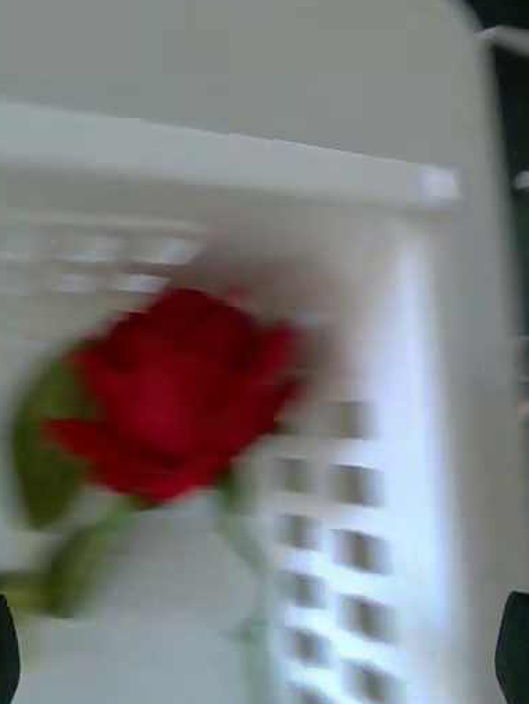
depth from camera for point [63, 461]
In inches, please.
8.2 in
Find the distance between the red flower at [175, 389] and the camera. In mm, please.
168 mm
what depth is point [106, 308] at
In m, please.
0.223 m
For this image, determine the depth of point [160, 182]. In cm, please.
13.4 cm
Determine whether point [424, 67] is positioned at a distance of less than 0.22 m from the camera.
no
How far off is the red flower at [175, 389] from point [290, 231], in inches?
2.4 in
